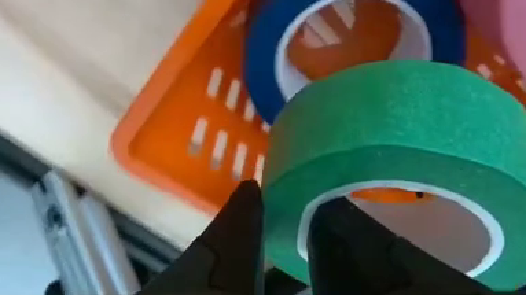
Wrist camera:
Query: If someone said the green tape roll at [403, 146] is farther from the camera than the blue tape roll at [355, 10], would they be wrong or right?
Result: wrong
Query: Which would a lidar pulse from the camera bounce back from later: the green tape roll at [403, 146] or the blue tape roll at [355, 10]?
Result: the blue tape roll
